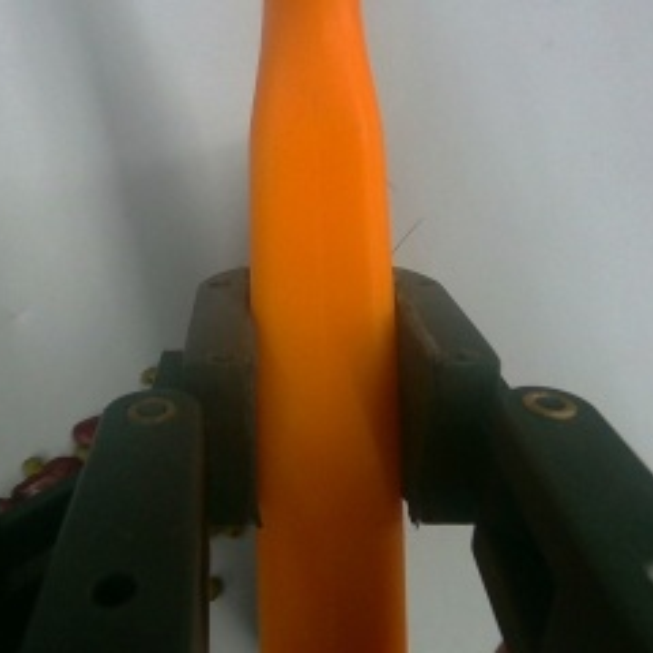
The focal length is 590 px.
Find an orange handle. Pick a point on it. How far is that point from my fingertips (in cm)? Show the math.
Where the fingertips would meet: pixel (317, 360), depth ≈ 11.2 cm
Orange handle: pixel (330, 540), depth ≈ 8.4 cm
Forward = object depth - fingertip depth = 8.4 - 11.2 = -2.8 cm
Right of the fingertips ≈ 0.0 cm
Down from the fingertips ≈ 2.4 cm
Total distance = √(forward² + right² + down²) = √((-2.8)² + 0.0² + 2.4²) = 3.7 cm
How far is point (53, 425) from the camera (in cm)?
13.2
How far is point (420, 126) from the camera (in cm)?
17.7
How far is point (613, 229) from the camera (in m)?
0.199
